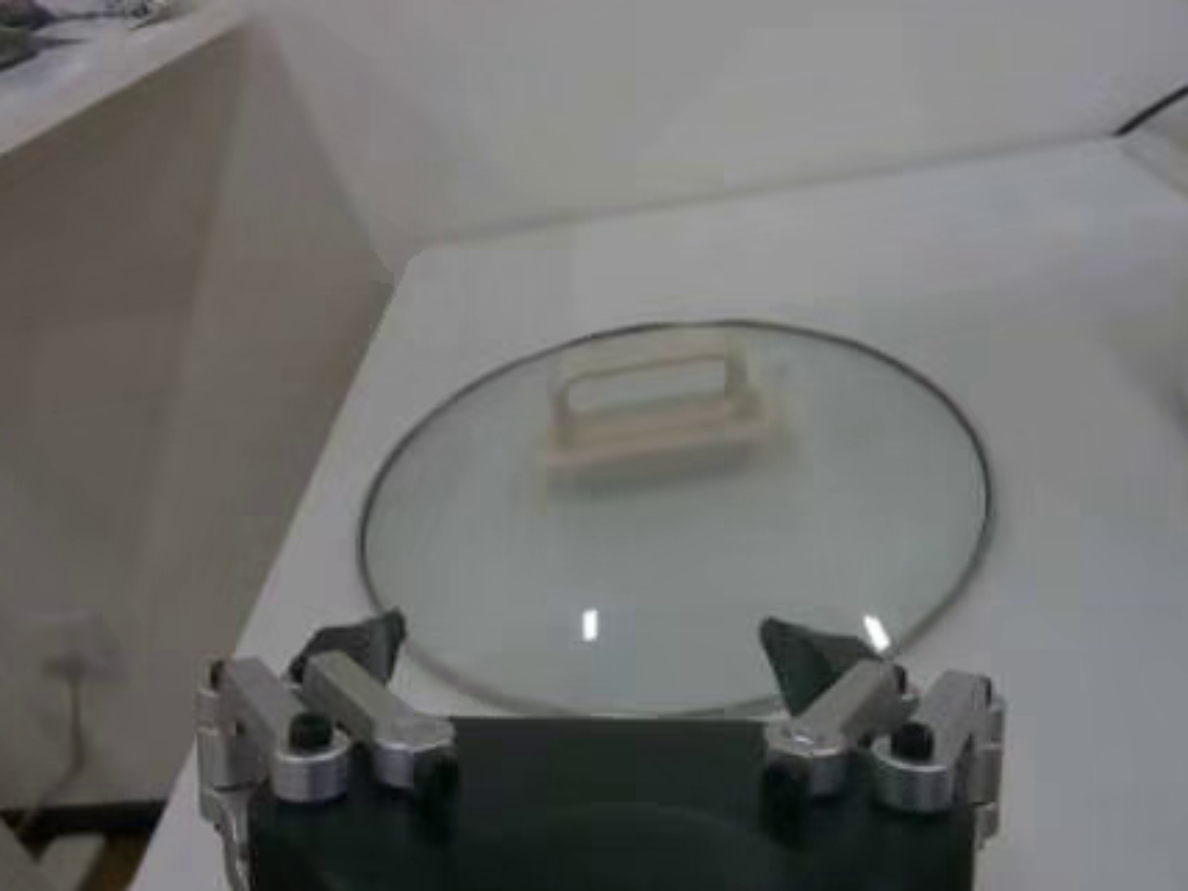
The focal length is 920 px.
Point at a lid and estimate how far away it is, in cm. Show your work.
Pixel: (686, 481)
Edges: (365, 517), (989, 517)
Size in the image = 989 − 365 = 624 px
Actual size ≈ 27.5 cm
Depth = focal length × actual size / size in the image = 920 × 27.5 / 624 = 40.5 cm
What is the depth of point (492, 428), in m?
0.484
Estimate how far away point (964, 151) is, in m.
0.680
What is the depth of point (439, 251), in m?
0.716
